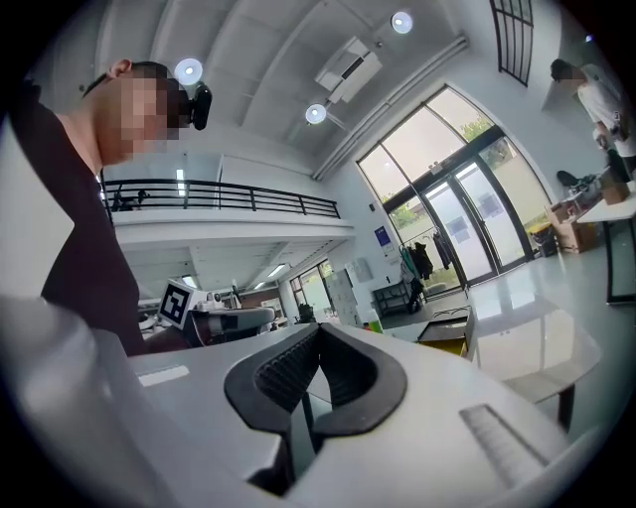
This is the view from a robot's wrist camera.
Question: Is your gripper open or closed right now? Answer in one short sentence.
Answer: The gripper's fingers are closed, with their tips touching.

Question: Determine whether the spot at pixel (255, 133) is positioned at a distance of less than 9 ft from the camera. Return a boolean.
Answer: False

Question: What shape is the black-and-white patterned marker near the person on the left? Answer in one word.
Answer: Square

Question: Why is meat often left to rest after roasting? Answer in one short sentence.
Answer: Resting helps the meat hold on to its juices when it is cut.

Question: what depth is the box at (443, 337) at
Answer: It's roughly 1.4 ft from the lens.

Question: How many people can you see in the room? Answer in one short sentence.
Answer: There are two people in view.

